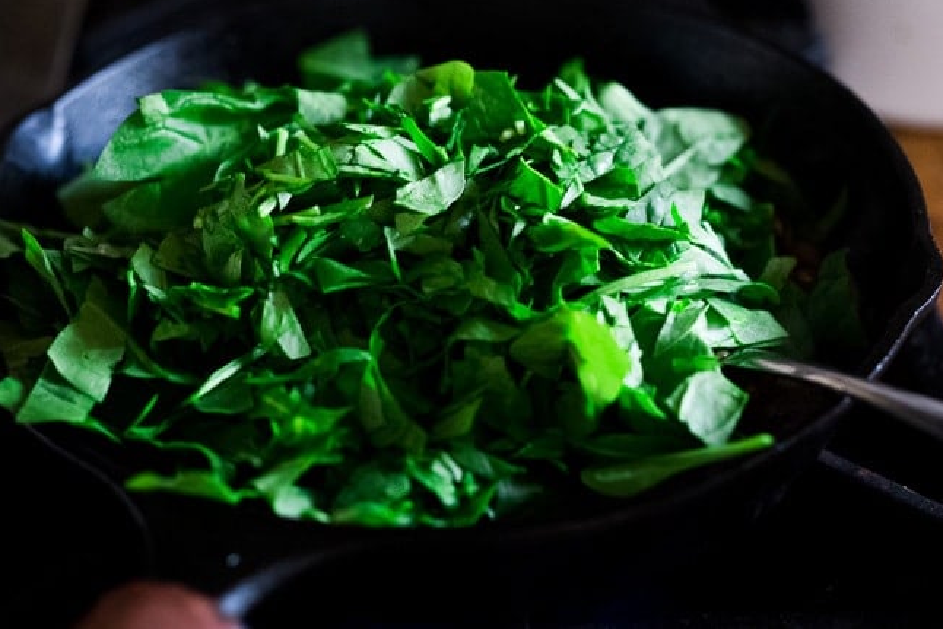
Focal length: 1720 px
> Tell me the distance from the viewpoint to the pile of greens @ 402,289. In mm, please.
486 millimeters
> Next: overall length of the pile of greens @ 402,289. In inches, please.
8.7 inches
